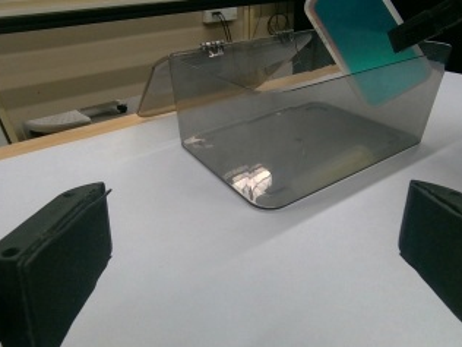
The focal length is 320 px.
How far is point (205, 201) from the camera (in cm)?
27.3
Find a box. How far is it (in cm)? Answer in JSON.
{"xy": [288, 122], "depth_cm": 21.6}
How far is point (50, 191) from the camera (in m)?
0.30
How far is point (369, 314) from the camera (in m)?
0.18
